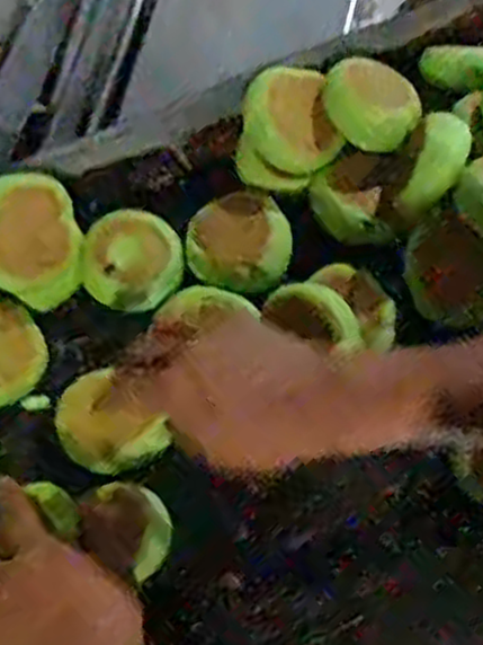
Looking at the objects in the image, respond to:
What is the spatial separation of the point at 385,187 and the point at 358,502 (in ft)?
0.716

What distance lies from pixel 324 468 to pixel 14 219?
0.879 ft

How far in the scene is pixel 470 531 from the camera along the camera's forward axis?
0.554m

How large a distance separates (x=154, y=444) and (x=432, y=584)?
0.681 ft

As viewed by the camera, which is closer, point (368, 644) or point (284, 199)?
point (368, 644)

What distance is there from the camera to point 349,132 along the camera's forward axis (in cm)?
62.1

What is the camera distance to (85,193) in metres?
0.685

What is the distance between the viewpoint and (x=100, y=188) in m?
0.685

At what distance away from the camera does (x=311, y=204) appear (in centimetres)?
63.5

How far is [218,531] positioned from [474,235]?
26.4cm

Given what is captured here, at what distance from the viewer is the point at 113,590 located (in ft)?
1.669

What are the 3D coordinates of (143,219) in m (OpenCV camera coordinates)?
(-0.071, -0.075, 0.657)

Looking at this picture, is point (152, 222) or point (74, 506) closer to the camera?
point (74, 506)

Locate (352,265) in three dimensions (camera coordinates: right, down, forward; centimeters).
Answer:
(8.0, -4.0, 62.2)

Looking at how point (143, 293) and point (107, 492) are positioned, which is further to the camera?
point (143, 293)

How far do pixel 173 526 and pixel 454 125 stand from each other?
32.7cm

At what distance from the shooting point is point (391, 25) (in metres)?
0.751

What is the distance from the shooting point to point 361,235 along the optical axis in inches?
24.45

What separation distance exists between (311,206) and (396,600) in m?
0.281

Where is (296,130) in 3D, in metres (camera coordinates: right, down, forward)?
(0.041, -0.138, 0.637)

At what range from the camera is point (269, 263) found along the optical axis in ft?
2.065
